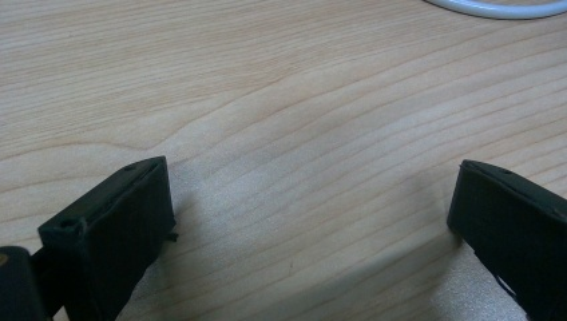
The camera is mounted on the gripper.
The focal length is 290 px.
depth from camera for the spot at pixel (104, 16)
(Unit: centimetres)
15.7
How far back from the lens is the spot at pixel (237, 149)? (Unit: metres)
0.125
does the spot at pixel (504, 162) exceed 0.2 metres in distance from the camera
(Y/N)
N
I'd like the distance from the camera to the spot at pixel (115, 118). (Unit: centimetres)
12.9
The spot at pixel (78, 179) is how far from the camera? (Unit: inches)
4.6
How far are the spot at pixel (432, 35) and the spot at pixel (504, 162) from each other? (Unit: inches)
3.0
